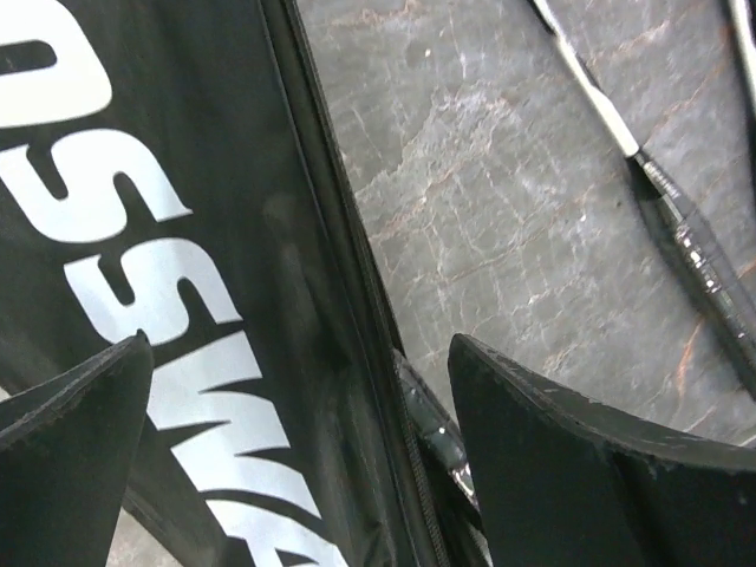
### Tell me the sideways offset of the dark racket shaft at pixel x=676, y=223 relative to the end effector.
Right: 0.208 m.

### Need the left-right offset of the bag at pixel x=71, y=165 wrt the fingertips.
Left: 0.085 m.

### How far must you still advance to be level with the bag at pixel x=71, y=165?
0.074 m.

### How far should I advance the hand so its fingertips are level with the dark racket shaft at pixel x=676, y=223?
0.123 m.

